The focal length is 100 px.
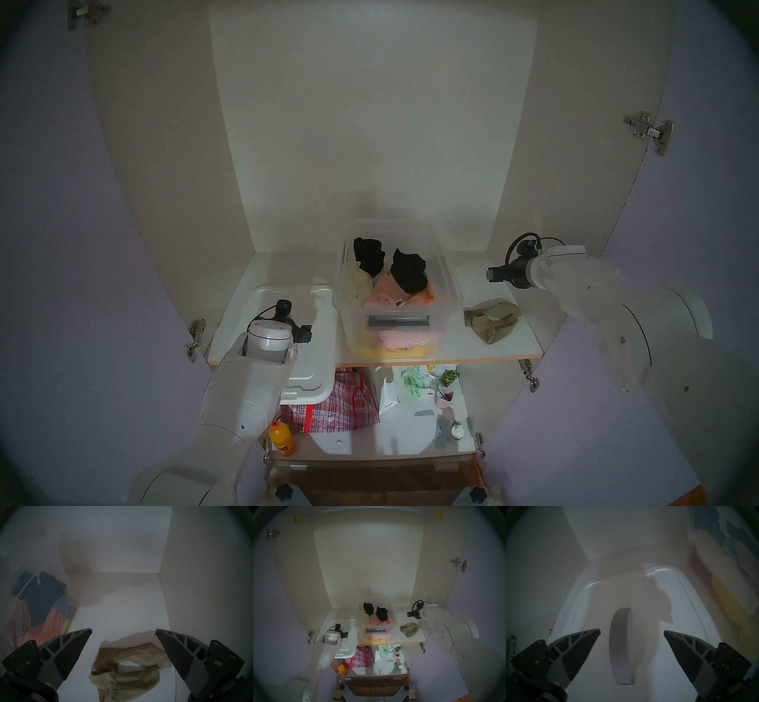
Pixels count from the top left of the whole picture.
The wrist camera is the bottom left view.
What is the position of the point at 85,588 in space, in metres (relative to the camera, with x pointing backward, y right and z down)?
(-0.395, -0.170, -0.067)

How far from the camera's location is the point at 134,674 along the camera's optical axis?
206mm

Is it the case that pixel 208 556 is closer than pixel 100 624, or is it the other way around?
pixel 208 556

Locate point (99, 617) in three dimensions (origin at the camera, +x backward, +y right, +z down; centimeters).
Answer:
(-31.6, -9.0, 4.3)

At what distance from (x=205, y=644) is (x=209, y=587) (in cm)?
11.8

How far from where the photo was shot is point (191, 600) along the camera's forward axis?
190 mm

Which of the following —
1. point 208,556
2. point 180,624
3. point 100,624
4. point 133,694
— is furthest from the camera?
point 100,624

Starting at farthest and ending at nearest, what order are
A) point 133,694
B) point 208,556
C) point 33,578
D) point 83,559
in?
point 83,559, point 133,694, point 33,578, point 208,556

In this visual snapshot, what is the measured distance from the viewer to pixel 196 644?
6.7 cm

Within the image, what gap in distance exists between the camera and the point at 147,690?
184mm

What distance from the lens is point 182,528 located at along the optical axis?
0.21 metres

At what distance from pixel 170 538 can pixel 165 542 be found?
4.7 cm

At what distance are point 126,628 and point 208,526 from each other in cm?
29.9

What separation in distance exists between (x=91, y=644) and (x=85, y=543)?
374 mm

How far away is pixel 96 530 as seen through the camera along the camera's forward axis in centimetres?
31.6

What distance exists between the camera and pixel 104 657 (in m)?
0.23

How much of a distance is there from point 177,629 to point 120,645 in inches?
6.31

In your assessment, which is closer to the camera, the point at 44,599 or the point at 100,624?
the point at 44,599

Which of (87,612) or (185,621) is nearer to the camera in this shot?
(185,621)

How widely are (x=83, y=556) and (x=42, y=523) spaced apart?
0.740ft

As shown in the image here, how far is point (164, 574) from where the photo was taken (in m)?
0.37

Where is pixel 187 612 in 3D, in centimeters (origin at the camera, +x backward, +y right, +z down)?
(-20.5, 13.4, 1.9)

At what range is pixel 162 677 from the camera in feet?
0.71
